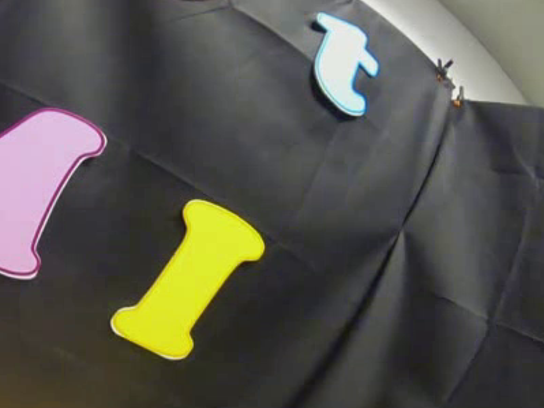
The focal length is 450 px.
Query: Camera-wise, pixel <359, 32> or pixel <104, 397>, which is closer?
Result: pixel <104, 397>
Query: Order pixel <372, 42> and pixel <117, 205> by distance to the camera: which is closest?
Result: pixel <117, 205>
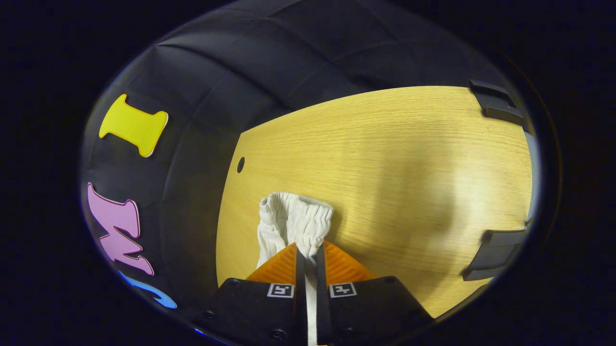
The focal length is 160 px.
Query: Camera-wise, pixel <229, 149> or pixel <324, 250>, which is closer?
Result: pixel <324, 250>
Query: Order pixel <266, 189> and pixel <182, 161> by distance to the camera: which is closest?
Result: pixel <266, 189>
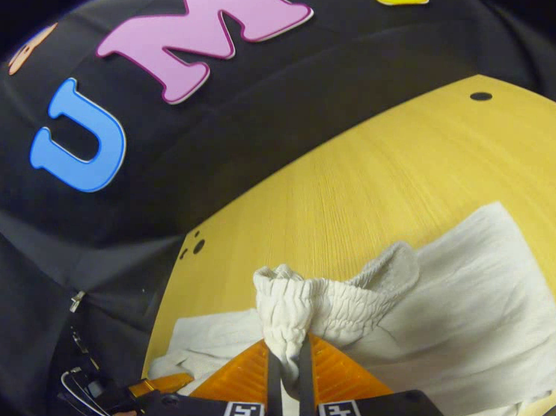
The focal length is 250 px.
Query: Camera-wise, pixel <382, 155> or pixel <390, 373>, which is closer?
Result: pixel <390, 373>
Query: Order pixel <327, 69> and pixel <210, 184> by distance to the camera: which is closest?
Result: pixel <327, 69>
